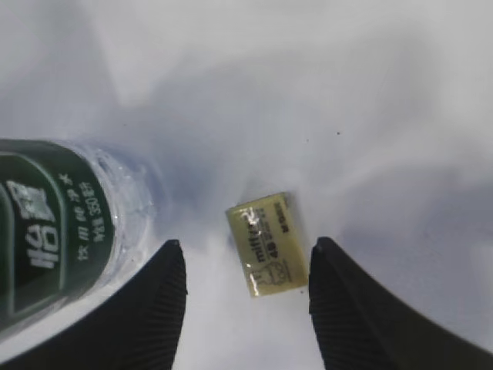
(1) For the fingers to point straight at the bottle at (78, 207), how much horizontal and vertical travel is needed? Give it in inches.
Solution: Left by 1.9in, up by 0.7in.
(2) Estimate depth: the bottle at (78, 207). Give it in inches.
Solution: About 4.4in.
